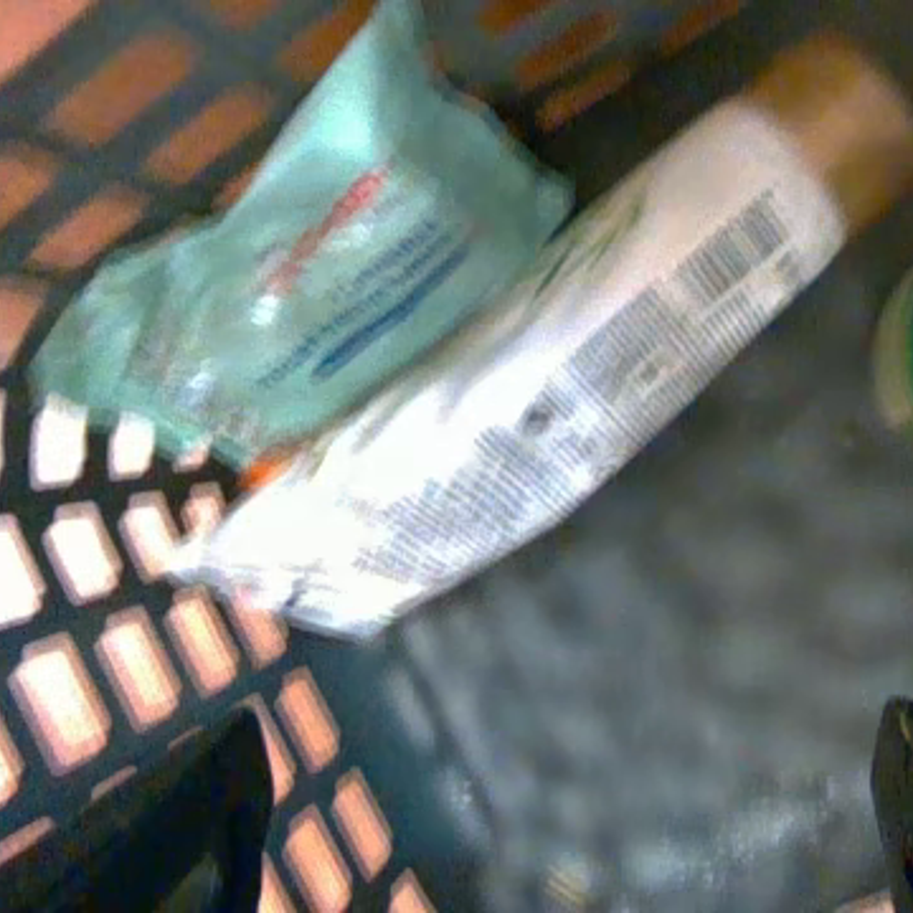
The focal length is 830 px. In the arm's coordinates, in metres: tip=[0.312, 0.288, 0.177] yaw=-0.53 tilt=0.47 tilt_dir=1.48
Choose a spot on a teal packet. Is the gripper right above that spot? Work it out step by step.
Teal packet: pixel (239, 325)
Spot straight below the gripper: (685, 554)
Gap right in the image ~ -0.097 m
Gap up in the image ~ 0.061 m
Image right, in the arm's axes = (cos(yaw), sin(yaw)) = (cos(-0.53), sin(-0.53)) = (0.863, -0.506)
Image up, in the arm's axes = (-sin(yaw), cos(yaw)) = (0.506, 0.863)
Move = gap right * image right + gap up * image up = -0.097 * (0.863, -0.506) + 0.061 * (0.506, 0.863) = (-0.053, 0.102) m
New position = tip + move = (0.312, 0.288) + (-0.053, 0.102) = (0.259, 0.390) m
Length of the move = sqrt((-0.053)**2 + 0.102**2) = 0.115 m
Lined up (within 0.02 m)? 0.115 >= 0.02, so no
